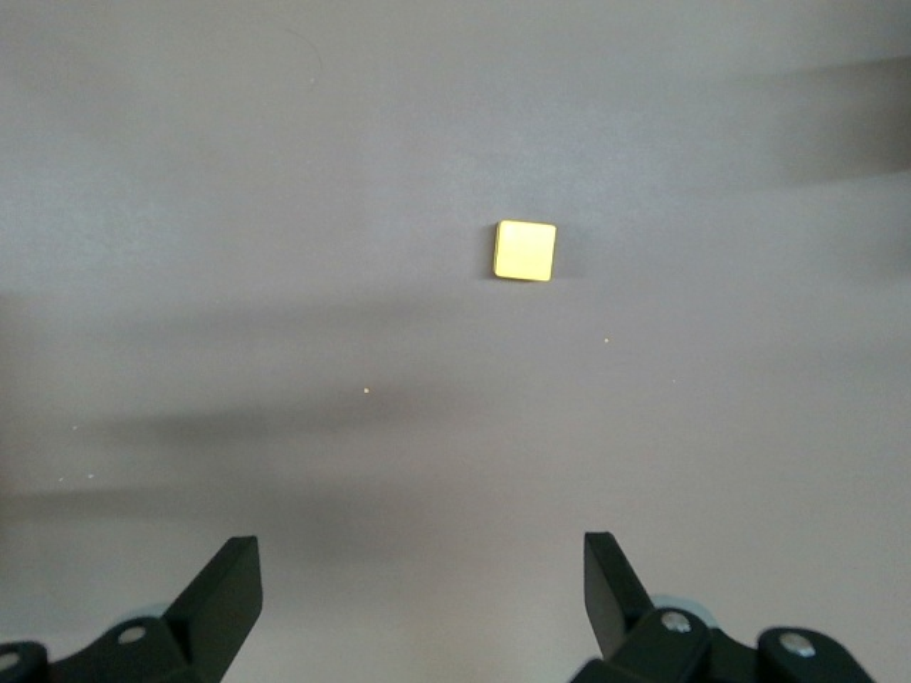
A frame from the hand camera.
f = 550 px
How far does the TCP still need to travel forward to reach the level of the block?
~339 millimeters
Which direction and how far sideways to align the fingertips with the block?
right 71 millimeters
